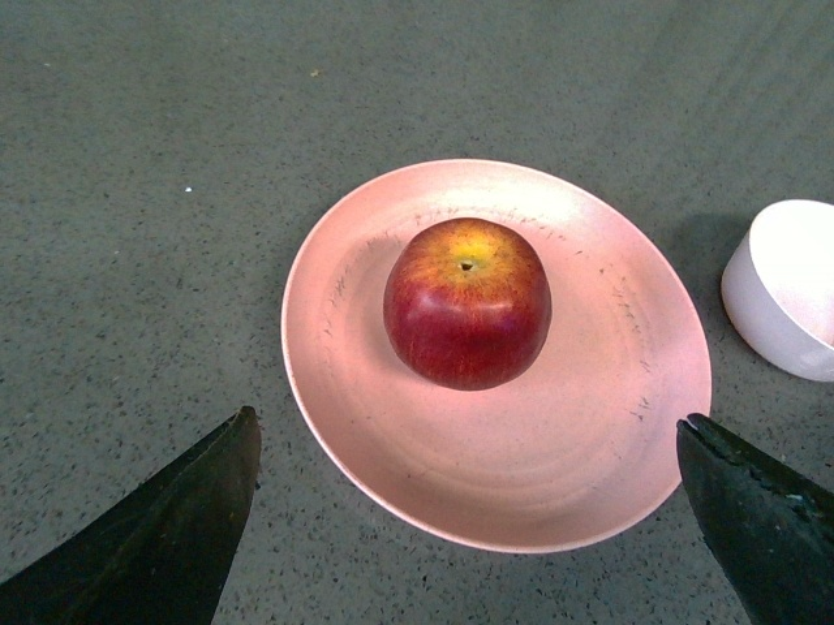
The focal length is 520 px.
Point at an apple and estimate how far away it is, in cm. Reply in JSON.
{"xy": [465, 322], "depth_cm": 21.4}
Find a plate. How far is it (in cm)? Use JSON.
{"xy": [574, 442], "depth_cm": 25.9}
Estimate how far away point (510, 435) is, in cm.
25.7
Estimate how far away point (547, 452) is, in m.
0.26
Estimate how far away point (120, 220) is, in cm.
29.7
